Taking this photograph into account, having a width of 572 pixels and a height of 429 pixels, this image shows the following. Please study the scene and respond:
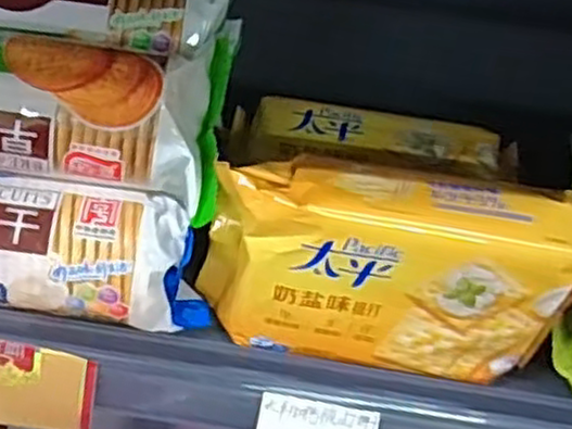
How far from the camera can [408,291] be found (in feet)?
1.062

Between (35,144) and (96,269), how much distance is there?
0.056 metres

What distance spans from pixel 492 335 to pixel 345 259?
74 millimetres

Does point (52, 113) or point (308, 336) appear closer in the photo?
point (52, 113)

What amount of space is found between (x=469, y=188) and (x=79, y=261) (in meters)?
0.158

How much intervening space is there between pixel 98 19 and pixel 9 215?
98mm

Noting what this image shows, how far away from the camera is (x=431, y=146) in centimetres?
40.3

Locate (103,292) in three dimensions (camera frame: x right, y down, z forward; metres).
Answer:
(-0.075, 0.032, 0.314)

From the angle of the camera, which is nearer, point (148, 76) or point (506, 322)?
point (148, 76)

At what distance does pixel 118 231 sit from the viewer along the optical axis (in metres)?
0.312

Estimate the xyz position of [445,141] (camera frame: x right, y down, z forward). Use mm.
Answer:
(80, -37, 407)

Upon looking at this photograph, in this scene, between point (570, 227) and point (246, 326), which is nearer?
point (570, 227)

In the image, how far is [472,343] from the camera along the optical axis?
341 mm

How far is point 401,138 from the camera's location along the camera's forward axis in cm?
40.0

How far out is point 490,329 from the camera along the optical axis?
336 millimetres

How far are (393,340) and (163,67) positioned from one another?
5.91 inches

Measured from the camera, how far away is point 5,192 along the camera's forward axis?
0.310m

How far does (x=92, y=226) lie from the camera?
31.0 cm

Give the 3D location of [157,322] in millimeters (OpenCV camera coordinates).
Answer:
(-56, 47, 334)

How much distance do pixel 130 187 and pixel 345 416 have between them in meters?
0.140

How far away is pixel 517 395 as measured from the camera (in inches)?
14.34
